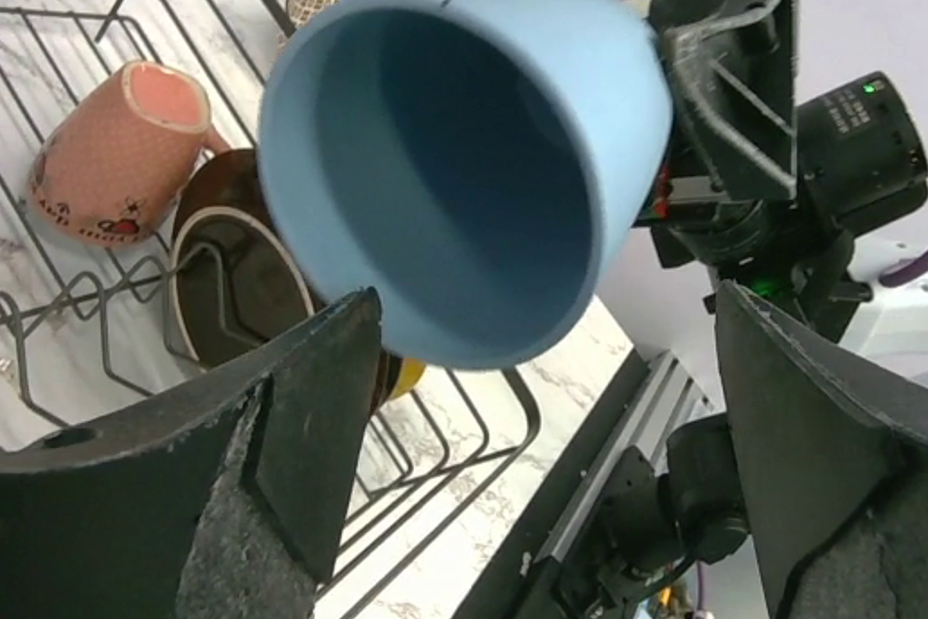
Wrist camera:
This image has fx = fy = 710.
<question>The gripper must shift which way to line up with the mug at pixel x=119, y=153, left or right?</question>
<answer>left</answer>
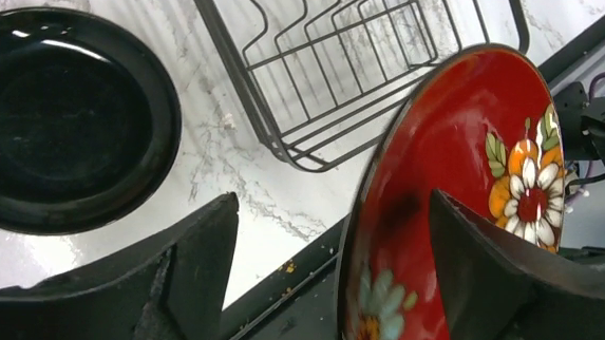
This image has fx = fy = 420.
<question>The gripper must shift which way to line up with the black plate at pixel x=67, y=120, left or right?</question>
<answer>left</answer>
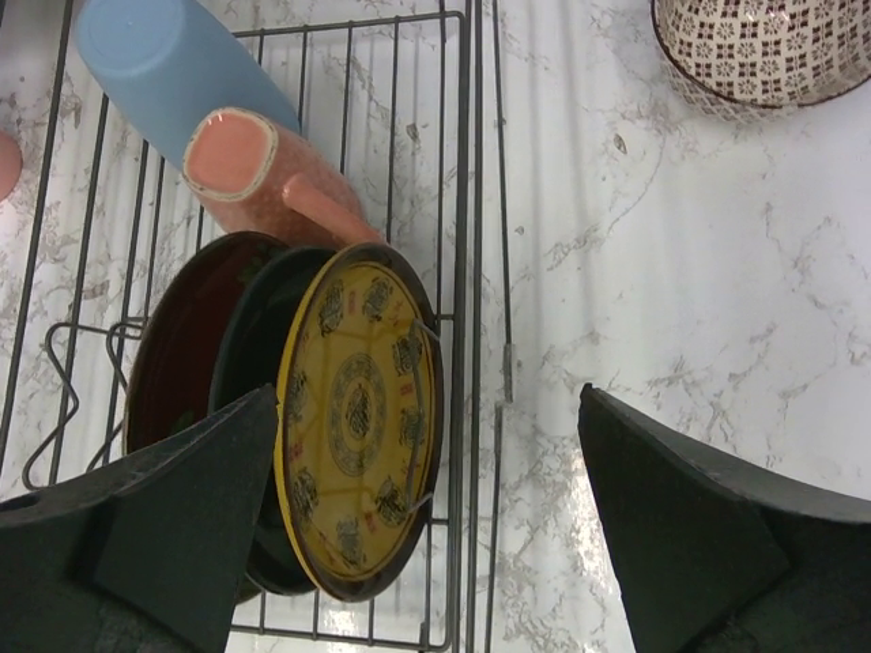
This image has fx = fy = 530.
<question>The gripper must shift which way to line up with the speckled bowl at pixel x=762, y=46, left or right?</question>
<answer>right</answer>
